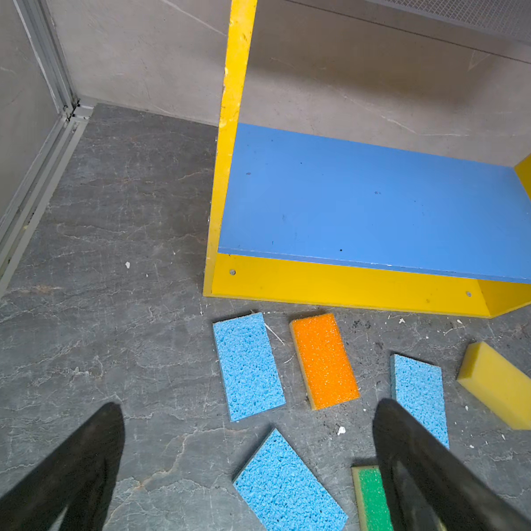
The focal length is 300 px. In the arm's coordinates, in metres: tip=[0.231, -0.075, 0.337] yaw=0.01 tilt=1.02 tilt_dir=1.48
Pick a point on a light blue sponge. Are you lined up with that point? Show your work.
Light blue sponge: pixel (417, 377)
Going straight down, the gripper lands at: (202, 440)
Offset right in the picture: about 0.311 m
Offset up in the picture: about 0.074 m
Picture right, in the arm's axes = (cos(yaw), sin(yaw)) = (cos(0.01), sin(0.01)) = (1.000, 0.010)
Picture up, in the arm's axes = (-sin(yaw), cos(yaw)) = (-0.010, 1.000)
Move = offset right * picture right + offset up * picture up = 0.311 * (1.000, 0.010) + 0.074 * (-0.010, 1.000) = (0.310, 0.077) m
Target = tip + move = (0.231, -0.075) + (0.310, 0.077) = (0.541, 0.002) m
Length of the move = sqrt(0.310^2 + 0.077^2) = 0.319 m
Lined up (within 0.02 m)? 0.319 >= 0.02, so no
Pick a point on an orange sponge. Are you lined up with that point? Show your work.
Orange sponge: pixel (323, 358)
Going straight down, the gripper lands at: (202, 440)
Offset right in the picture: about 0.163 m
Offset up in the picture: about 0.093 m
Picture right, in the arm's axes = (cos(yaw), sin(yaw)) = (cos(0.01), sin(0.01)) = (1.000, 0.010)
Picture up, in the arm's axes = (-sin(yaw), cos(yaw)) = (-0.010, 1.000)
Move = offset right * picture right + offset up * picture up = 0.163 * (1.000, 0.010) + 0.093 * (-0.010, 1.000) = (0.162, 0.095) m
Target = tip + move = (0.231, -0.075) + (0.162, 0.095) = (0.393, 0.020) m
Length of the move = sqrt(0.162^2 + 0.095^2) = 0.188 m
Lined up (within 0.02 m)? 0.188 >= 0.02, so no
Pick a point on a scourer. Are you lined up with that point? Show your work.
Scourer: pixel (373, 509)
Going straight down, the gripper lands at: (202, 440)
Offset right in the picture: about 0.204 m
Offset up in the picture: about -0.067 m
Picture right, in the arm's axes = (cos(yaw), sin(yaw)) = (cos(0.01), sin(0.01)) = (1.000, 0.010)
Picture up, in the arm's axes = (-sin(yaw), cos(yaw)) = (-0.010, 1.000)
Move = offset right * picture right + offset up * picture up = 0.204 * (1.000, 0.010) + (-0.067) * (-0.010, 1.000) = (0.205, -0.065) m
Target = tip + move = (0.231, -0.075) + (0.205, -0.065) = (0.436, -0.140) m
Length of the move = sqrt(0.205^2 + (-0.065)^2) = 0.215 m
Lined up (within 0.02 m)? 0.215 >= 0.02, so no
